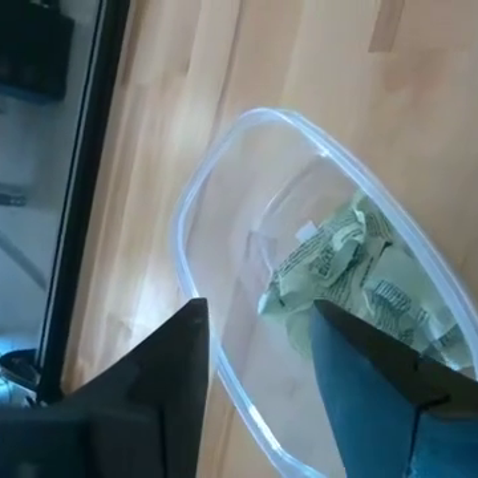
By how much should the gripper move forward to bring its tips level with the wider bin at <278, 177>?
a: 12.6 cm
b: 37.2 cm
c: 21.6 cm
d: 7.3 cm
a
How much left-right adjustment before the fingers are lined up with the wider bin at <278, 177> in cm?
1.9 cm right
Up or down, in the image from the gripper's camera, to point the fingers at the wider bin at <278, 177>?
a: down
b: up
b
